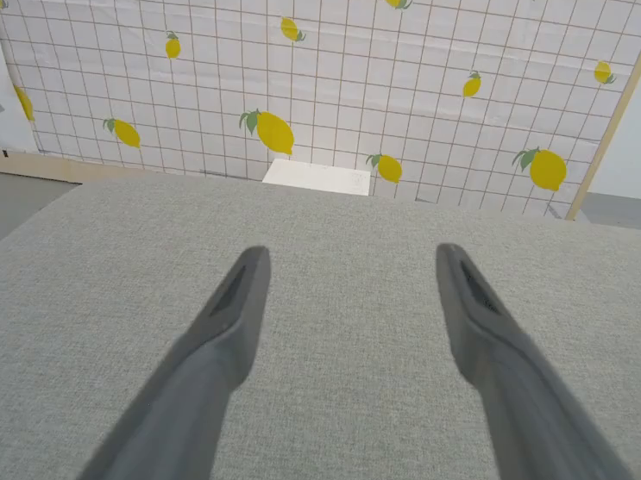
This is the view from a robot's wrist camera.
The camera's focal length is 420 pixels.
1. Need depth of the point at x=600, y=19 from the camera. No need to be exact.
Looks like 696 millimetres.
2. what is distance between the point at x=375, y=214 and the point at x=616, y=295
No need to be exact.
The distance is about 205 millimetres.
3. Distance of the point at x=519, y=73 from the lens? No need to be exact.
It's 768 millimetres away.
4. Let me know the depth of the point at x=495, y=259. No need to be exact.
Its depth is about 338 millimetres.
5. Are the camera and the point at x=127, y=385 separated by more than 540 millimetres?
No.
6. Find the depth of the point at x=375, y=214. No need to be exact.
Close to 393 millimetres.
